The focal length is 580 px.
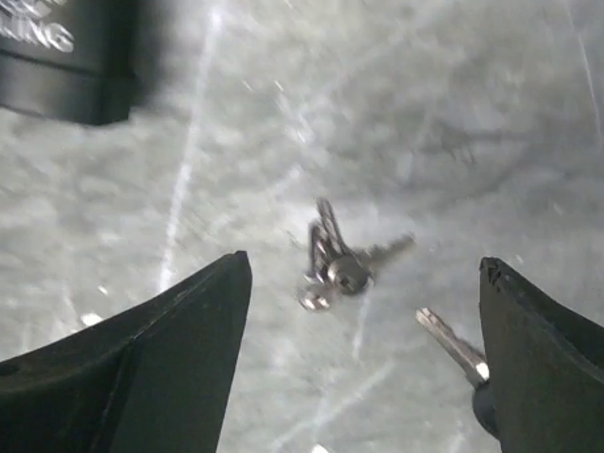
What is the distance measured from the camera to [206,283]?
4.76 inches

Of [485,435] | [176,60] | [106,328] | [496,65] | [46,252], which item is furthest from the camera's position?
[46,252]

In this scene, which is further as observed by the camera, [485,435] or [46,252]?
[46,252]

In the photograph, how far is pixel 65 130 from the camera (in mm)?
215

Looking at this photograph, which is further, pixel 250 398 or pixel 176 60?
pixel 250 398

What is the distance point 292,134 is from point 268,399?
10.8cm

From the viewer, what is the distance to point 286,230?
20.7 centimetres

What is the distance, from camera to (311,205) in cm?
20.1

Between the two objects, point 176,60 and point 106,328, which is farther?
point 176,60

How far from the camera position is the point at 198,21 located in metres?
0.188

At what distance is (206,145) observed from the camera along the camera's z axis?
203 millimetres

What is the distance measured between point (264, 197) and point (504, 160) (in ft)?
0.271

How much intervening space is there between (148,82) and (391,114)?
83 mm

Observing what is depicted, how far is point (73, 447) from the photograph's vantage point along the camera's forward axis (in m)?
0.071

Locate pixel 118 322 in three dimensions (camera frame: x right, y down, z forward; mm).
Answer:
(-30, 16, 103)

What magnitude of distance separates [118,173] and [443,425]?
0.153m

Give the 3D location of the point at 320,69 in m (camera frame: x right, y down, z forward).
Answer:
(0.006, -0.051, 0.183)

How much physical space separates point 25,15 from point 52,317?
0.406 ft

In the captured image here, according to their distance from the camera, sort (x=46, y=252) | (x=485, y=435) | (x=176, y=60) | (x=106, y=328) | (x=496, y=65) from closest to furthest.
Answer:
(x=106, y=328) → (x=496, y=65) → (x=176, y=60) → (x=485, y=435) → (x=46, y=252)

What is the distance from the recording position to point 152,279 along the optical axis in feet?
0.750

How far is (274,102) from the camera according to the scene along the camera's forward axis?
191 millimetres

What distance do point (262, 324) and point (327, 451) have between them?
0.061m

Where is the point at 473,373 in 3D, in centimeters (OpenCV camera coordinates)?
(6.3, 5.4, 20.8)
